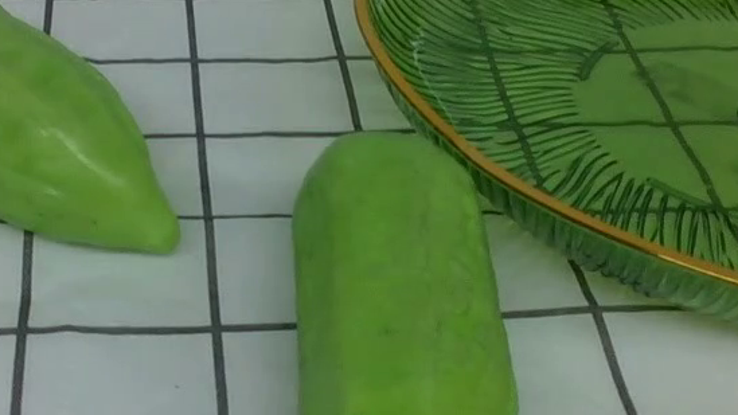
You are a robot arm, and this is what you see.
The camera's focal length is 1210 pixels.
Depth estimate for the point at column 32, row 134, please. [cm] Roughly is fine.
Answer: 29 centimeters
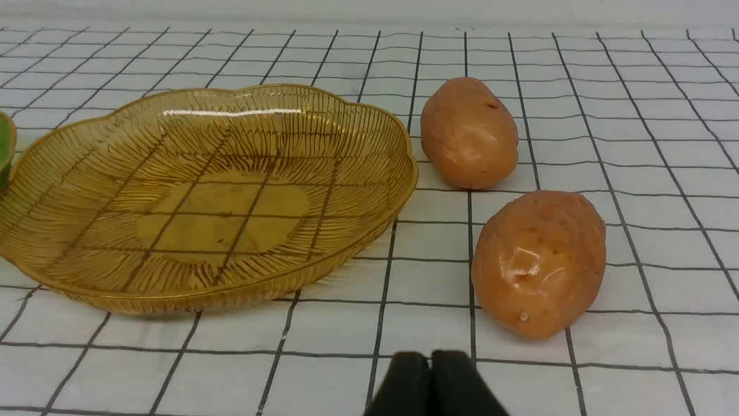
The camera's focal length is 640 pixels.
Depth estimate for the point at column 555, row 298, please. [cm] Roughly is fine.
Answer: 29 centimeters
